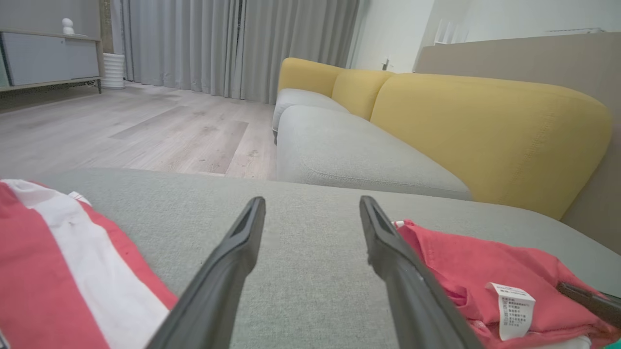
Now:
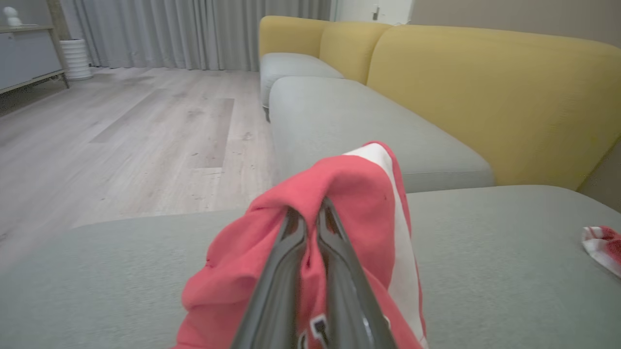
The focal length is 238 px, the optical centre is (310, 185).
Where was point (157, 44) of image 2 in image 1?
[188, 70]
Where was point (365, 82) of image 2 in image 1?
[368, 119]
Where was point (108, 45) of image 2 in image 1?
[145, 64]
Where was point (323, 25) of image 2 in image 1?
[338, 71]
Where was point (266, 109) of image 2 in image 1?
[275, 133]
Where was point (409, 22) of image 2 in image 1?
[413, 72]
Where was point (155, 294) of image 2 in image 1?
[142, 203]
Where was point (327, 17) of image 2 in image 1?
[343, 65]
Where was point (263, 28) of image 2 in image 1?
[284, 68]
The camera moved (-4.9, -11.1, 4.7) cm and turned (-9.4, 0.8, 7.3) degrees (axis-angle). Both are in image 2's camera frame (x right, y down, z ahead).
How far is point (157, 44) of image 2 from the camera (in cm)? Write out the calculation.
Same point in image 1: (188, 70)
Lens distortion: small
With the camera's turn undone = (188, 70) rotated by (9.4, -0.8, -7.3) degrees = (154, 35)
Parallax in y = 35 - 44 = -9 px, too small to triangulate
Depth by eye ≈ 281.7 cm
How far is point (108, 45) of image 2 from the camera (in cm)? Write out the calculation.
Same point in image 1: (145, 64)
Lens distortion: too large to triangulate
Depth by eye ≈ 268.3 cm
